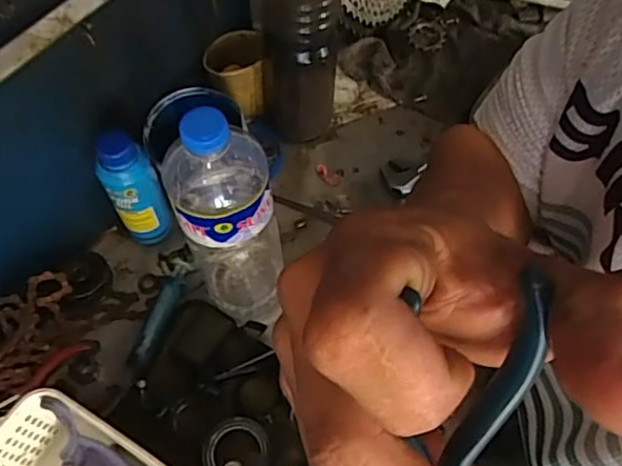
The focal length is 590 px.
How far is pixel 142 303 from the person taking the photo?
0.615 meters

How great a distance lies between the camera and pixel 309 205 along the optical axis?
2.182ft

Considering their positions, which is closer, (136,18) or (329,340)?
(329,340)

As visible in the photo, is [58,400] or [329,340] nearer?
[329,340]

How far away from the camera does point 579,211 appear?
1.207 ft

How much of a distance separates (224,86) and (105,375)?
0.322m

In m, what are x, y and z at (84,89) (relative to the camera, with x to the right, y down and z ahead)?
(-0.192, -0.122, 0.509)

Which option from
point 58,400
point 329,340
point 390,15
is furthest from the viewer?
point 390,15

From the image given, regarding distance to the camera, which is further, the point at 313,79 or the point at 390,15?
the point at 390,15

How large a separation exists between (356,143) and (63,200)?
32.9cm

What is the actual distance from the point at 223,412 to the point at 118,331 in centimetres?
14.0

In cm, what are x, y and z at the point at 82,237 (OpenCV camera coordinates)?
(-23.8, 0.4, 62.7)

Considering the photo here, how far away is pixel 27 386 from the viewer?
552 millimetres

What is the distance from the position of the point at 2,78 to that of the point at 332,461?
395 mm

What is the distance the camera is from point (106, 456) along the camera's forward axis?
1.583 feet

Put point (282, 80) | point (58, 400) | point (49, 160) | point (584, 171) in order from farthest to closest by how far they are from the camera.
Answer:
1. point (282, 80)
2. point (49, 160)
3. point (58, 400)
4. point (584, 171)

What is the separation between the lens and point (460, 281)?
16.1 centimetres

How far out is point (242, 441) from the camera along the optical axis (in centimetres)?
53.6

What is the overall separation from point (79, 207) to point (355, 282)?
537 millimetres

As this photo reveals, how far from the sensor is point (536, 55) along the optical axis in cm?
34.4

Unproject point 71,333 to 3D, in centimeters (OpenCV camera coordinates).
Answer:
(-23.4, 9.9, 58.7)

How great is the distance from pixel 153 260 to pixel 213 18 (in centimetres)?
26.5

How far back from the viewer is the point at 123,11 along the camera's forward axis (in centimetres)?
56.1
